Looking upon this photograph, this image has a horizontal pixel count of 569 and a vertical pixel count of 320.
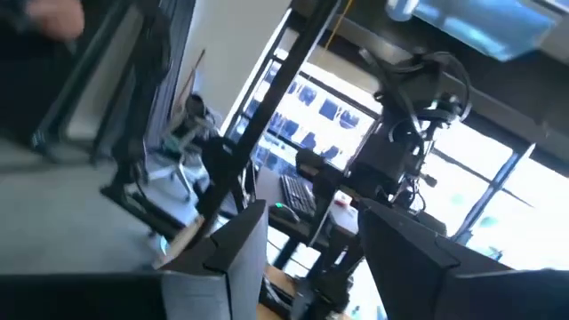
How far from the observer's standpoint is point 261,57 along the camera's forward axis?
3706 mm

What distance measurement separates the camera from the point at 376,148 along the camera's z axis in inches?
11.71

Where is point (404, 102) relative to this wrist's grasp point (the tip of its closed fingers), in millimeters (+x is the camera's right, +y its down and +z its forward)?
(106, -77, 184)

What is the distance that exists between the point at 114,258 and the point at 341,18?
305.0cm

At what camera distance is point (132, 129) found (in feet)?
2.28

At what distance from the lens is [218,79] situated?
11.874 feet

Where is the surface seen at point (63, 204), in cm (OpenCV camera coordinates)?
(-151.5, 29.2, 190.7)

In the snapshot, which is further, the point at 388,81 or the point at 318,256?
the point at 318,256

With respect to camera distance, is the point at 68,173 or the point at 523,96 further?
the point at 523,96

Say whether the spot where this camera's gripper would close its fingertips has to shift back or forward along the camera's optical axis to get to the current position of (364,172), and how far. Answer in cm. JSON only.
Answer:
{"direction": "forward", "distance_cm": 20.9}

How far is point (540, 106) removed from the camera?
3059 millimetres

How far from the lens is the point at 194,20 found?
336.1 centimetres

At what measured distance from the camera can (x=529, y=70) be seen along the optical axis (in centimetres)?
303.2

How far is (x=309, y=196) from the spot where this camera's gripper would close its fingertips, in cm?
141.6

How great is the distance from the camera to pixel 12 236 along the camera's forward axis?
150.0 centimetres

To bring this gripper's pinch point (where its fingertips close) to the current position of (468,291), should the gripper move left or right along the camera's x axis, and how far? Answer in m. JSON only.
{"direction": "right", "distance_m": 0.022}

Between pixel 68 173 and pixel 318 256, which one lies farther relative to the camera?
pixel 68 173

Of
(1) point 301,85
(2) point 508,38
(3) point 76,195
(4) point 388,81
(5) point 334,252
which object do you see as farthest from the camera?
(1) point 301,85

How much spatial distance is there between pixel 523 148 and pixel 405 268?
14.159 ft

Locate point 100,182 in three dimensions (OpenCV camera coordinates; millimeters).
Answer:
(-1582, 186, 2380)

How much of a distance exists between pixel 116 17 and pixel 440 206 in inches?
158.91

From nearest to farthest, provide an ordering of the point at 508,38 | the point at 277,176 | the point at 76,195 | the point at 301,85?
the point at 277,176 < the point at 76,195 < the point at 508,38 < the point at 301,85

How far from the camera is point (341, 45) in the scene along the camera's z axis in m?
3.29

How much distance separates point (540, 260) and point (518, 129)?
1.62 metres

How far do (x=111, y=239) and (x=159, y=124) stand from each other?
1699 millimetres

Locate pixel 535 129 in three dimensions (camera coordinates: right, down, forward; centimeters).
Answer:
(274.3, -34.6, 319.4)

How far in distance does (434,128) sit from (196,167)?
3176 millimetres
